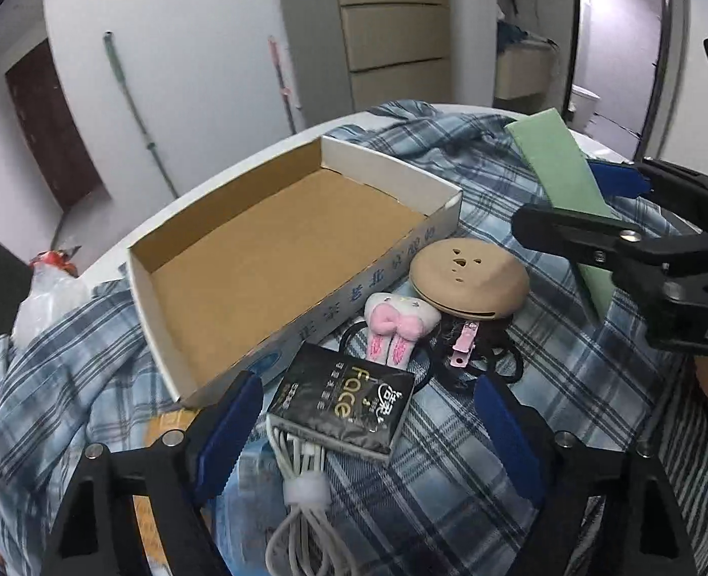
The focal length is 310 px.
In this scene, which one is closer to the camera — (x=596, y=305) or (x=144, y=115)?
(x=596, y=305)

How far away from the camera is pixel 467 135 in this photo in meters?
0.316

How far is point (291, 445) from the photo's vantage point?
0.485 ft

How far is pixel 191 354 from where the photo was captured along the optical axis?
200 mm

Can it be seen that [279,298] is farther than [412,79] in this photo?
No

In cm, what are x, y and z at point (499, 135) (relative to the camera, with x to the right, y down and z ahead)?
(16.7, -17.8, 30.2)

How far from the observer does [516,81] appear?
142.4cm

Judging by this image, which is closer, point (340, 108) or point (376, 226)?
point (376, 226)

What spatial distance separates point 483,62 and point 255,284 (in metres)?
1.717

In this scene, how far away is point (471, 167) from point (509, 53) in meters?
1.679

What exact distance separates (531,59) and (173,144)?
211.7 cm

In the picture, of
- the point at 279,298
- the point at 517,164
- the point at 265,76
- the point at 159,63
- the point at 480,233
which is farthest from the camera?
the point at 265,76

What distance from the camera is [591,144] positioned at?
1.236 ft

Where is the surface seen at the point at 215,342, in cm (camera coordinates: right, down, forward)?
(-10.0, 3.9, 20.5)

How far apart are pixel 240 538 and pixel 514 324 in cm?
20.6

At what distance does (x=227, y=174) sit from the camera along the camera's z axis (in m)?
0.398

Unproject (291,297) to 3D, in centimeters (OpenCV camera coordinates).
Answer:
(-4.6, 0.7, 22.5)

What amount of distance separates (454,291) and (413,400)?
67mm

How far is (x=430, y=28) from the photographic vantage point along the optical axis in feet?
2.840

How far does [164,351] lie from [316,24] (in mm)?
1200

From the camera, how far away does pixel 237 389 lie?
9.0cm

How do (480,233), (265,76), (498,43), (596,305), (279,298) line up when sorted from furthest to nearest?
1. (498,43)
2. (265,76)
3. (480,233)
4. (279,298)
5. (596,305)

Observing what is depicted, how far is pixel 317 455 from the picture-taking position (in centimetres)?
14.4
